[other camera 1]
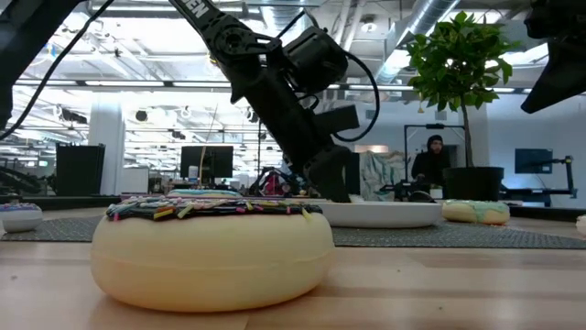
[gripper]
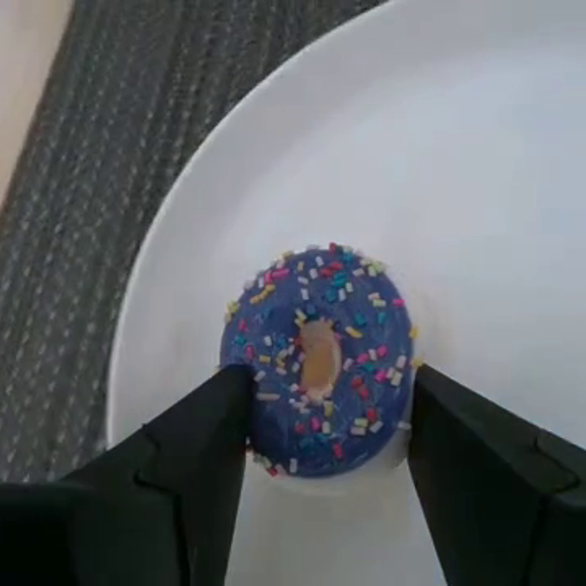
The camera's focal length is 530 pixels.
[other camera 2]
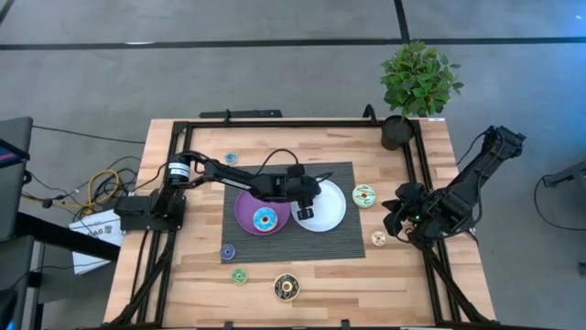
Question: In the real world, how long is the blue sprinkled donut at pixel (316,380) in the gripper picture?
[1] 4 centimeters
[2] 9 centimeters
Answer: 1

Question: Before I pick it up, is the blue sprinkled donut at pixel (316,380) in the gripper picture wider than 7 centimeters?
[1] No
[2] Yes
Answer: 1

